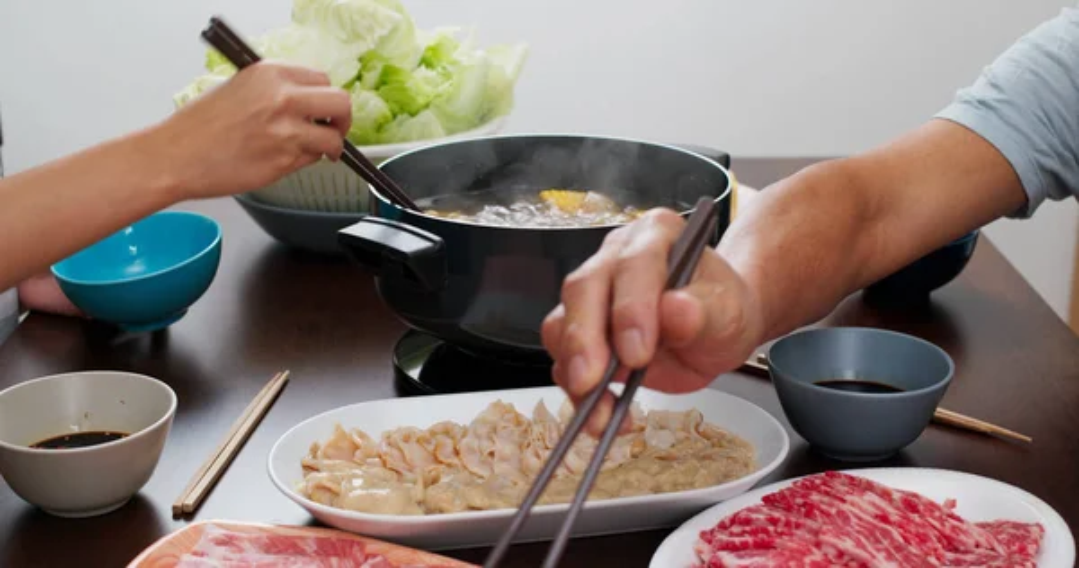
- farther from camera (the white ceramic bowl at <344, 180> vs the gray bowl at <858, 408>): The white ceramic bowl
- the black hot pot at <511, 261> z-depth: 1.27 metres
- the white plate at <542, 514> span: 0.32 metres
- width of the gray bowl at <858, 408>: 0.11 metres
